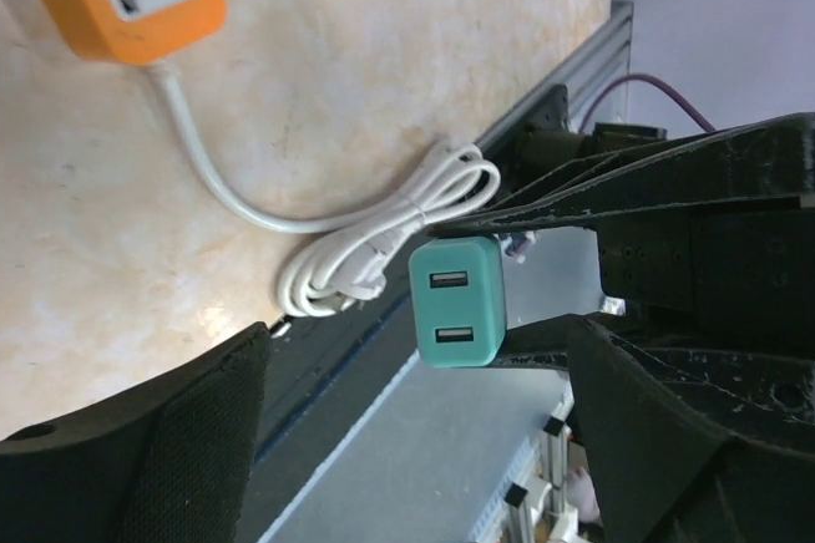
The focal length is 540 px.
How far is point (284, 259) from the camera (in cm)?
30.3
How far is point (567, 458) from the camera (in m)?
0.900
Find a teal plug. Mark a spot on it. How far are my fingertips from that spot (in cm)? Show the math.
Where the fingertips would meet: at (422, 331), depth ≈ 14.9 cm
Teal plug: at (455, 264), depth ≈ 17.1 cm
Ahead = object depth - fingertip depth = 17.1 - 14.9 = 2.2 cm
Right of the fingertips ≈ 1.0 cm
Down from the fingertips ≈ -1.8 cm
Straight-line distance = √(ahead² + right² + down²) = √(2.2² + 1.0² + (-1.8)²) = 3.0 cm
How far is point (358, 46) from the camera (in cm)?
30.5
